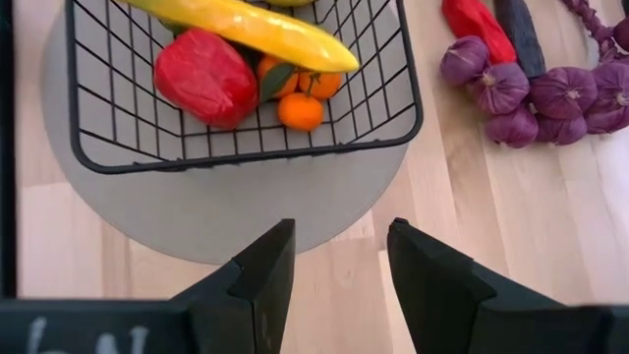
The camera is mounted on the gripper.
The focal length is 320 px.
- Determine whether the red pepper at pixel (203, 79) lies to the right or left of the gripper in image coordinates.
= left
- What camera-frame translation would place the red pepper at pixel (203, 79) exactly where the yellow banana at pixel (250, 25) is (left/right, up/down, forward/back)? Answer in mm. Roughly is fine.
= 36 right / 45 up / 3 forward
